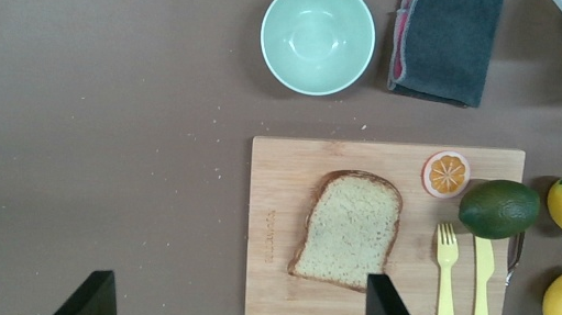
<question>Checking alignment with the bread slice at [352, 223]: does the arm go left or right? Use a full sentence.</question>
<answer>The side of the gripper that the bread slice at [352, 223] is on is the right.</answer>
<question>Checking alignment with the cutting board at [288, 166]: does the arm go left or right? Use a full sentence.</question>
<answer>The side of the gripper that the cutting board at [288, 166] is on is the right.</answer>
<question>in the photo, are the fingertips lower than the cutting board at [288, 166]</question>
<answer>Yes.</answer>
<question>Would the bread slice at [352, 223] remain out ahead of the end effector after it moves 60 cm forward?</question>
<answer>no</answer>
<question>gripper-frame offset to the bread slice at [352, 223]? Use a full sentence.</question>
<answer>Measured from the fingertips in the gripper's own frame, the bread slice at [352, 223] lies 10.7 cm right, 9.0 cm down and 32.9 cm forward.</answer>
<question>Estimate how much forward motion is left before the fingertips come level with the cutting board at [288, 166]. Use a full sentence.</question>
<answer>Measured along the approach axis, the fingertips are short of the cutting board at [288, 166] by 34.1 cm.</answer>
